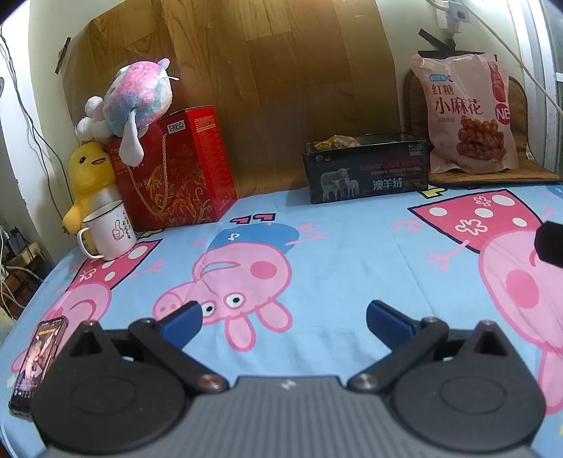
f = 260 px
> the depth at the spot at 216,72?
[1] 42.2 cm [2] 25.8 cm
[1] 42.2 cm
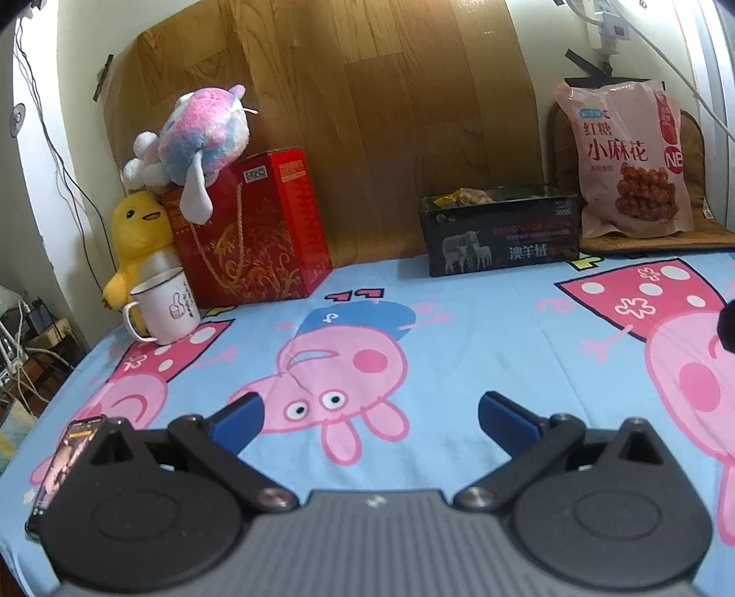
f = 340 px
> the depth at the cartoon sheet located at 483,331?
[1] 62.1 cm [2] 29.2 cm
[2] 29.2 cm
